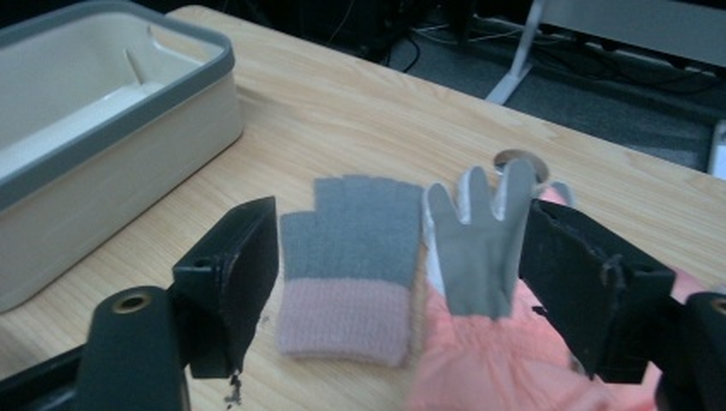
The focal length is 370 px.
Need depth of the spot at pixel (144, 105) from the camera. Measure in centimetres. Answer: 25.5 centimetres
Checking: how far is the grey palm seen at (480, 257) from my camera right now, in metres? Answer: 0.235 metres
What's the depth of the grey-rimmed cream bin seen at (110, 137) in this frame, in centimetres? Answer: 24.4 centimetres
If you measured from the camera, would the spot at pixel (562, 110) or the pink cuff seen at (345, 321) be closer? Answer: The pink cuff seen at (345, 321)
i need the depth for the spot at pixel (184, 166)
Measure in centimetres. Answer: 31.7 centimetres
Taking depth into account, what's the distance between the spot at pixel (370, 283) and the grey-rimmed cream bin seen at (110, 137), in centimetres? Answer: 19.7 centimetres
